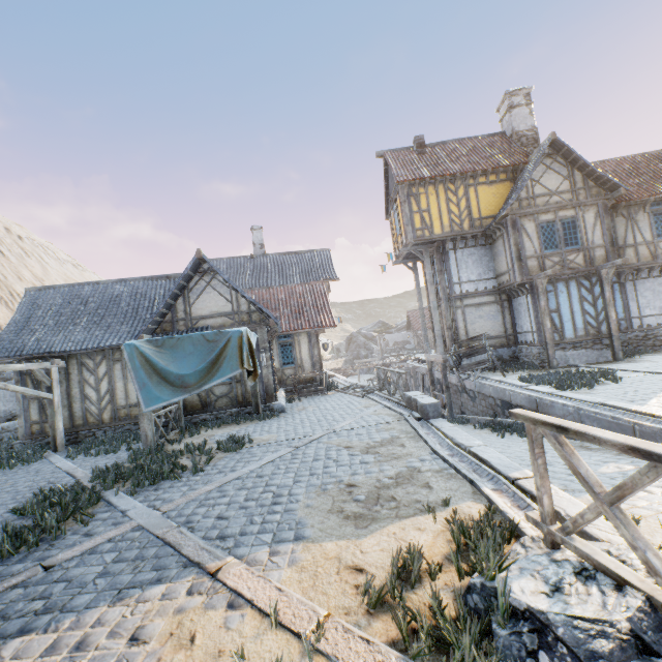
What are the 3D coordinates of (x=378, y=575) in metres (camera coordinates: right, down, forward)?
(0.45, 2.36, 3.19)

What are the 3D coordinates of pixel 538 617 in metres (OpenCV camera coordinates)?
(1.34, 1.85, 2.14)

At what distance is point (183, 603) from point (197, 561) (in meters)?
0.60

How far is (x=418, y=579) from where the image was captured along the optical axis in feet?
10.1

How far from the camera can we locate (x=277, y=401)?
1292 centimetres

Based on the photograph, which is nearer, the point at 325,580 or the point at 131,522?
the point at 325,580

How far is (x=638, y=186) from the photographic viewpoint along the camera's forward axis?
1560 cm

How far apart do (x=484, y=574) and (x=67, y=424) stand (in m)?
14.5

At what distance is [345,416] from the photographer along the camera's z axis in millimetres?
10453

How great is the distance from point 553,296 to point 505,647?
15.8 meters

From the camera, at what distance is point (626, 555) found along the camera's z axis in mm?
2518

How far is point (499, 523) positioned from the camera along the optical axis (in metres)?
3.52

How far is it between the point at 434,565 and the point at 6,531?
20.1ft

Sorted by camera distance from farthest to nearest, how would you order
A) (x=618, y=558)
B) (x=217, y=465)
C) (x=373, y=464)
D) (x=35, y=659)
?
(x=217, y=465), (x=373, y=464), (x=35, y=659), (x=618, y=558)

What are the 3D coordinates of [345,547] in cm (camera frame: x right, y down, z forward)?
(17, 242, 370)

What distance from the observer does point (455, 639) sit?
7.24ft

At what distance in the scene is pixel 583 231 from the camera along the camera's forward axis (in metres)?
14.5

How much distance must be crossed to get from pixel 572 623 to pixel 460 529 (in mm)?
1433

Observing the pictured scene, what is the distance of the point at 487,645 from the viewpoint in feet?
6.96

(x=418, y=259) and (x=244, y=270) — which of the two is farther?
(x=244, y=270)

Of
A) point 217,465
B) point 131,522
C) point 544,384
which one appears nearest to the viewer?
point 131,522

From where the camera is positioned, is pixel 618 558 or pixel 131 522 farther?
pixel 131 522

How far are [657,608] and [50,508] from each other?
819 centimetres
